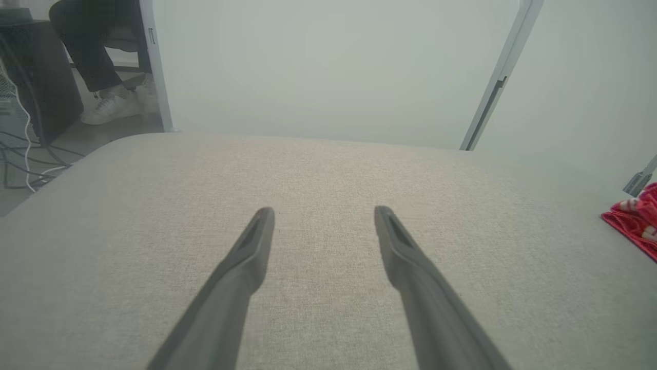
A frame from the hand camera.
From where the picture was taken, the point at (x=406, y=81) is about 0.737m away.
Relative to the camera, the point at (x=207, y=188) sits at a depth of 0.303m.
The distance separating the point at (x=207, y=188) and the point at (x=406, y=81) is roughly 0.662m.
